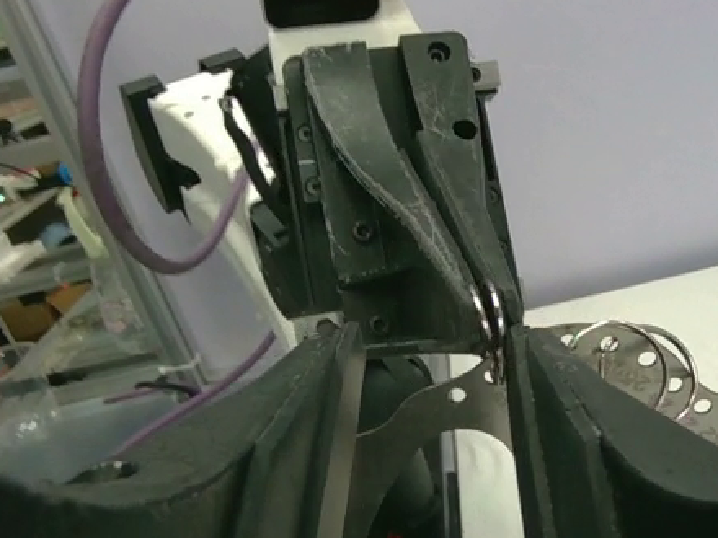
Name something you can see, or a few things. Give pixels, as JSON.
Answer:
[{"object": "thin silvery perforated metal band", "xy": [452, 406]}]

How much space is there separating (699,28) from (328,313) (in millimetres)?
582

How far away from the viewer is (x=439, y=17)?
0.659m

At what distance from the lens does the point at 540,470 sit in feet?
0.367

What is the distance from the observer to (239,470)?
3.03 inches

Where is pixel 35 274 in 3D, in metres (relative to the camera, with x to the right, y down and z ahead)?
(-0.578, 0.009, 1.353)

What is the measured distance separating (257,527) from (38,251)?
1.445 metres

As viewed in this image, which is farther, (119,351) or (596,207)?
(119,351)

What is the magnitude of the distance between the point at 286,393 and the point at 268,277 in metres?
0.285

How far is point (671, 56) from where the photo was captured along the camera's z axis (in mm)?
657

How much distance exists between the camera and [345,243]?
21.7 centimetres

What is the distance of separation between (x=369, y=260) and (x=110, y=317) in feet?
2.608

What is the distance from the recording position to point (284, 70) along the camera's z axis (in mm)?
230

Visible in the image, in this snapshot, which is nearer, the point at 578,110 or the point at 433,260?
the point at 433,260

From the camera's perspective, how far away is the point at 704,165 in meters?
0.702

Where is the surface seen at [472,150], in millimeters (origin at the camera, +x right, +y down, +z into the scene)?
(34, -35, 207)

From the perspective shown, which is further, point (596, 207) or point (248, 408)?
point (596, 207)

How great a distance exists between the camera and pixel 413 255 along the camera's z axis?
0.637 ft
